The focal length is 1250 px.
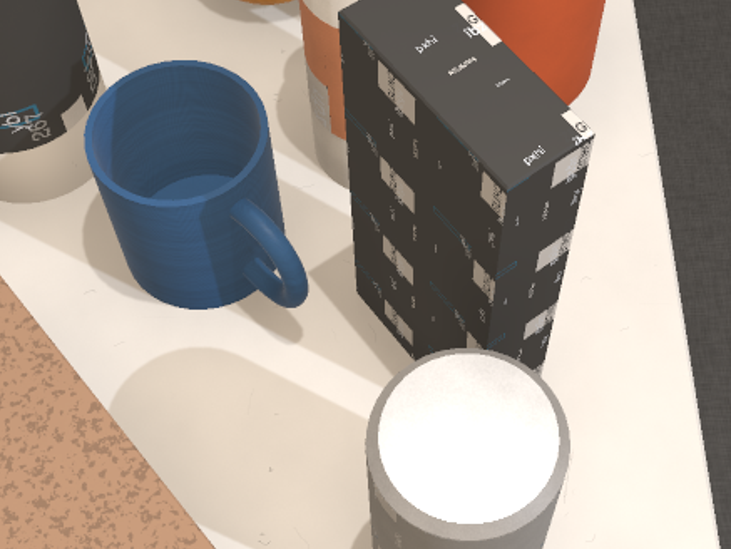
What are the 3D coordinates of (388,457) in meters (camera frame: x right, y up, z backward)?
(0.008, -0.058, -0.396)

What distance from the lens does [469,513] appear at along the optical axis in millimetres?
386

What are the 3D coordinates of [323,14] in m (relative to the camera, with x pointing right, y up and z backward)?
(-0.016, 0.102, -0.489)

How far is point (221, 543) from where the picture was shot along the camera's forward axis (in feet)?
1.672

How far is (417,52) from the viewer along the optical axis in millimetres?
390

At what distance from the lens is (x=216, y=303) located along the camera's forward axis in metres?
0.559

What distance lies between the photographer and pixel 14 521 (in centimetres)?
45.9

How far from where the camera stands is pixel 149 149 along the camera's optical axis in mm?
562

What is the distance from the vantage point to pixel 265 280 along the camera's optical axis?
0.540 metres

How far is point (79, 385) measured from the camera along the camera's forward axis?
0.484m
